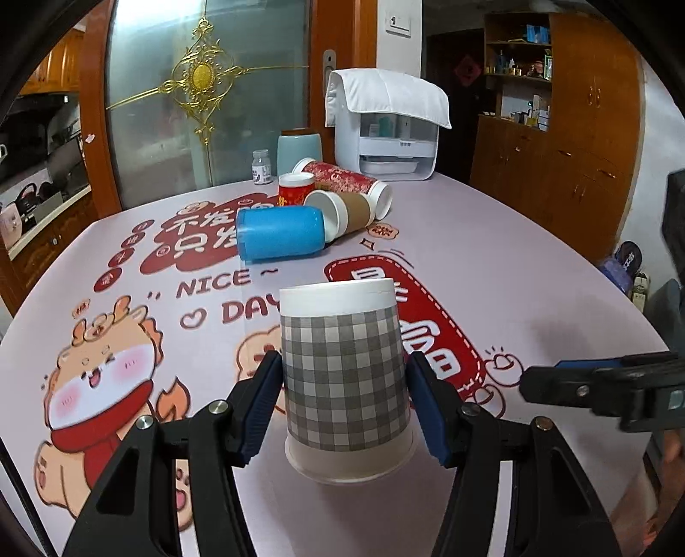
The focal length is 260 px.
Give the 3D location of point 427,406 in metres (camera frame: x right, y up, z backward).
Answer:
(0.029, -0.039, -0.079)

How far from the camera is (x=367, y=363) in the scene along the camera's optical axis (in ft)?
0.308

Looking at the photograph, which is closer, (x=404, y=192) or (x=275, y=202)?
(x=275, y=202)

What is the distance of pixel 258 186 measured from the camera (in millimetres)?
589

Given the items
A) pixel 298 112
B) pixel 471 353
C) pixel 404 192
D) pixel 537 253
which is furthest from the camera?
pixel 298 112

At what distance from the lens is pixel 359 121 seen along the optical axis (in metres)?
0.507

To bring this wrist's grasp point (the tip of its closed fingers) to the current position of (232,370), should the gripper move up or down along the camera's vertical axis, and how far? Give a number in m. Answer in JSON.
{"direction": "down", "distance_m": 0.030}

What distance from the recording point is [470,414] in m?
0.066

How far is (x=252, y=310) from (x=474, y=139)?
282.3 cm

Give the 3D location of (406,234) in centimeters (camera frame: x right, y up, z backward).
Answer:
(10.1, 8.7, -38.9)

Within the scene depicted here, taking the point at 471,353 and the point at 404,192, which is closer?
the point at 471,353

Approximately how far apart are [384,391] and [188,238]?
0.411 m

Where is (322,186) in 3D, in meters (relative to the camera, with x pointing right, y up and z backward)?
(-0.031, 0.174, -0.414)

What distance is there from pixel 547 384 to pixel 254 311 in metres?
0.242

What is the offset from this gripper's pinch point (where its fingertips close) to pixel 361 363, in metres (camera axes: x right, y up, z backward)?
(0.008, 0.008, 0.037)

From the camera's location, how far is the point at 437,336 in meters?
0.227

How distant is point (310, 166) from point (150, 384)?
1.337 feet

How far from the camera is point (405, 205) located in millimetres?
492

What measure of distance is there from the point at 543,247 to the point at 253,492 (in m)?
0.568

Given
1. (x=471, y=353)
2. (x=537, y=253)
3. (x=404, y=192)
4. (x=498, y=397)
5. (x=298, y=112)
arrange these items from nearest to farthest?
(x=498, y=397)
(x=471, y=353)
(x=537, y=253)
(x=404, y=192)
(x=298, y=112)

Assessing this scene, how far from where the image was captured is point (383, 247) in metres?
0.350

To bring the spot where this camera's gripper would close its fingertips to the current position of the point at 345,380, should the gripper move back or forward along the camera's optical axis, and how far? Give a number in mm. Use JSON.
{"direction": "back", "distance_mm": 39}

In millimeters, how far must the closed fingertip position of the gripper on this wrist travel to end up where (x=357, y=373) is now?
39

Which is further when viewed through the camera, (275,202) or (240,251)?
(275,202)

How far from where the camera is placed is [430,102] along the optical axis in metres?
0.504

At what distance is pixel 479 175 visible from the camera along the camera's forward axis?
6.274 feet

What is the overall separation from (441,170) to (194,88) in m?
3.077
